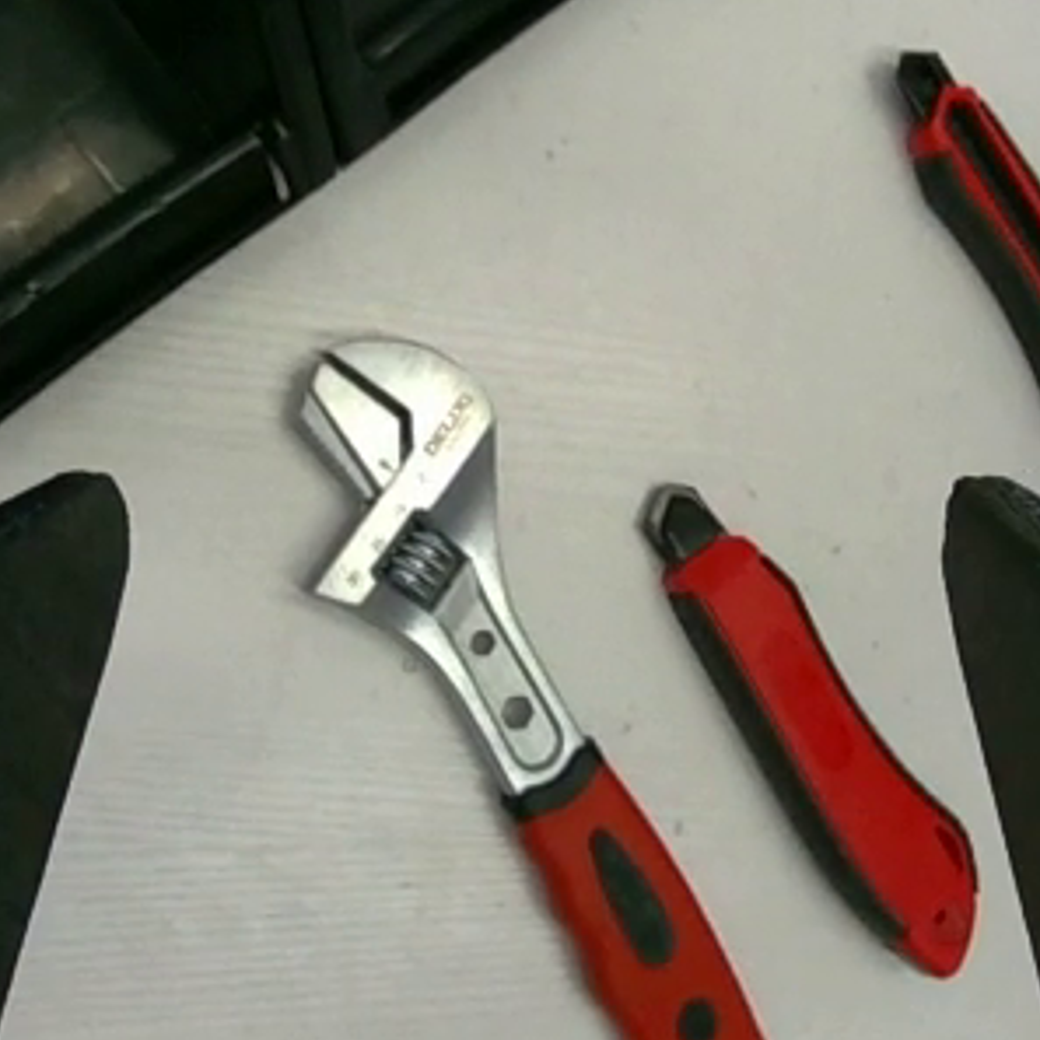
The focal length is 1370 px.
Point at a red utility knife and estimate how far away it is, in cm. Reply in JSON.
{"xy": [828, 726], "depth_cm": 37.9}
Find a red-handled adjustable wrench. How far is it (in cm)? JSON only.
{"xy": [523, 772], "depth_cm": 35.0}
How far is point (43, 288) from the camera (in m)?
0.285
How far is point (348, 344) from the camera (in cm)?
34.4
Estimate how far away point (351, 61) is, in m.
0.312
